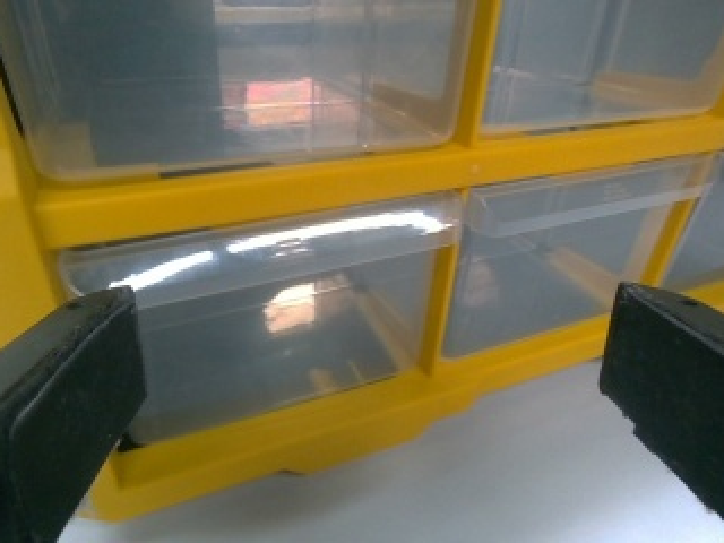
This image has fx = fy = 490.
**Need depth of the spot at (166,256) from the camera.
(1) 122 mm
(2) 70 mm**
1

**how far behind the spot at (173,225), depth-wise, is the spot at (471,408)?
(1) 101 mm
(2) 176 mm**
1

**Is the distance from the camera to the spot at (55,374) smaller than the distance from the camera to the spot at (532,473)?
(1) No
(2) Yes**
2

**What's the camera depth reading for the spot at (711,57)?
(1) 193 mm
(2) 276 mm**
1

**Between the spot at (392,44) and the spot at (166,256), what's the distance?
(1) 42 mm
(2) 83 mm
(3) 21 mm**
2

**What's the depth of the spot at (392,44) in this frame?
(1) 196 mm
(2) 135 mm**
2

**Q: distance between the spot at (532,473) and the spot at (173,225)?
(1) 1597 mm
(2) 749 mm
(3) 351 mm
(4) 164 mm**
4

